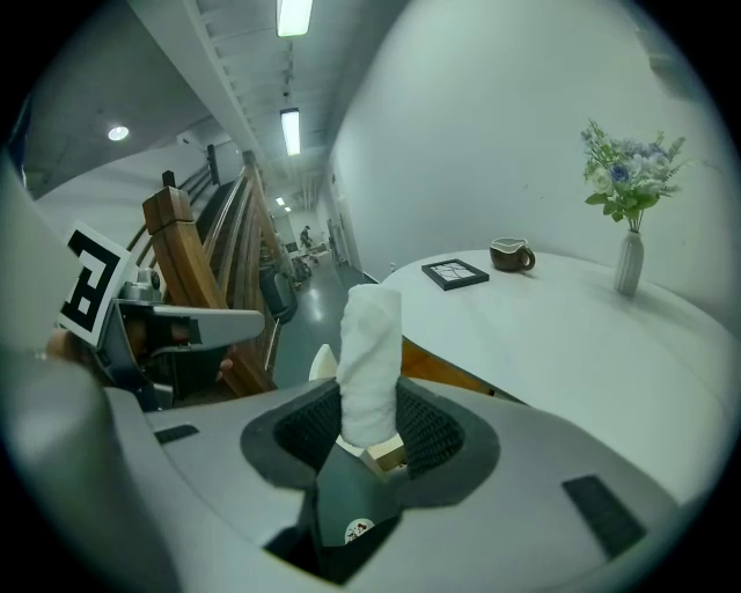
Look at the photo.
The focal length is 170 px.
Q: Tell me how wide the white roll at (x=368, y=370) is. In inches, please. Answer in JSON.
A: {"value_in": 1.4}
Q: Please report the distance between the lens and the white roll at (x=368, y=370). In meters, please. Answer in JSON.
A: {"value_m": 0.096}
